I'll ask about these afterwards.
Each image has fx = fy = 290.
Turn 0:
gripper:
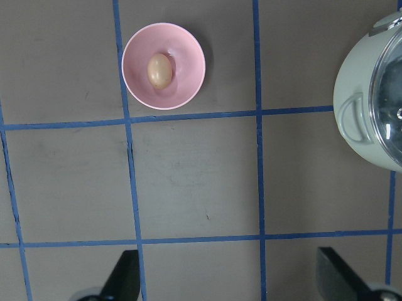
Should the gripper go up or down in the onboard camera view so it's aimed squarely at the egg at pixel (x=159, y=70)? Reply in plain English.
I'd say up.
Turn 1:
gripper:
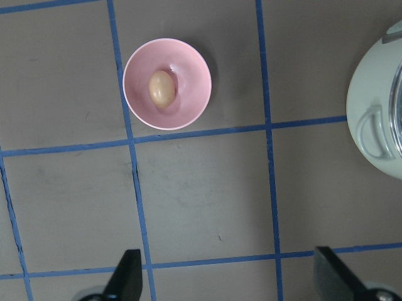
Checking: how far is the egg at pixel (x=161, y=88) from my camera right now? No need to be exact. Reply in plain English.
Maybe 0.47 meters.
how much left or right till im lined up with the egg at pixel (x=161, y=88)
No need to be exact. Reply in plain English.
It comes to 0.08 meters left.
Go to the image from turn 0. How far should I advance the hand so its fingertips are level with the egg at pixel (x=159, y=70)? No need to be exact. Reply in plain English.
0.35 meters in the pointing direction.
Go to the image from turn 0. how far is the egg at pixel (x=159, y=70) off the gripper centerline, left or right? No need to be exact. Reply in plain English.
Looks like 0.09 meters left.
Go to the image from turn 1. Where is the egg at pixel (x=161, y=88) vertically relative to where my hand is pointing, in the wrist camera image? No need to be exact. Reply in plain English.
Estimate: 0.13 meters up.
